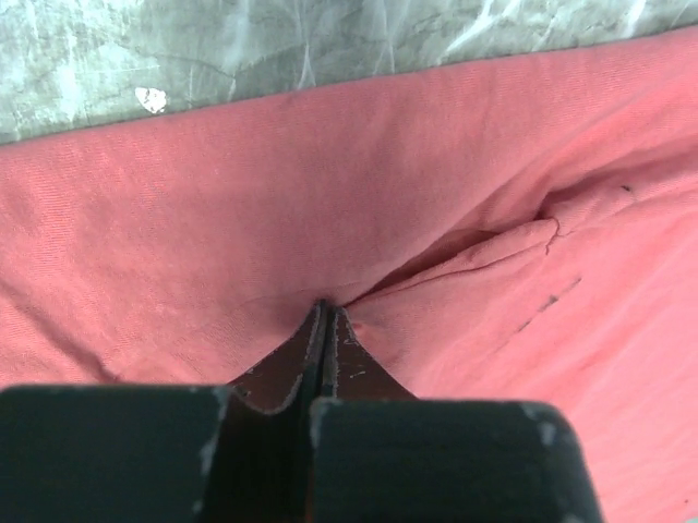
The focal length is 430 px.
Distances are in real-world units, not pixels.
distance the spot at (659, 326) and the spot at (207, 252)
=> 0.233 meters
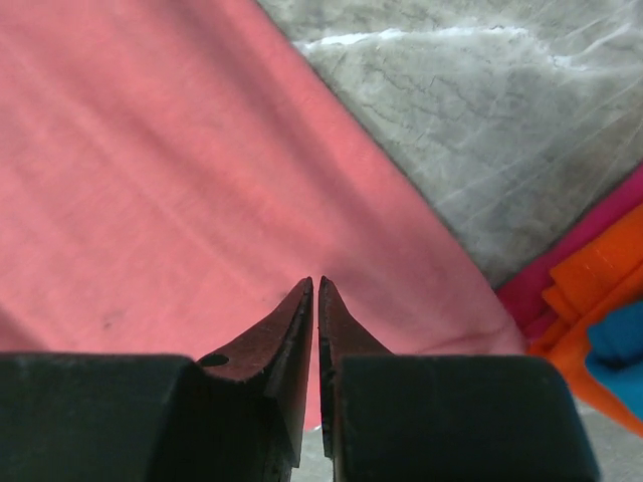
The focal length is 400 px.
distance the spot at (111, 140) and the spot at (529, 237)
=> 0.172 meters
